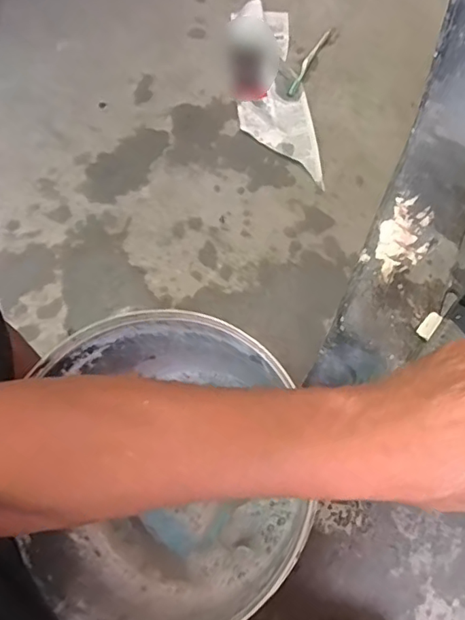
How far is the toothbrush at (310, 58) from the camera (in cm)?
101.2
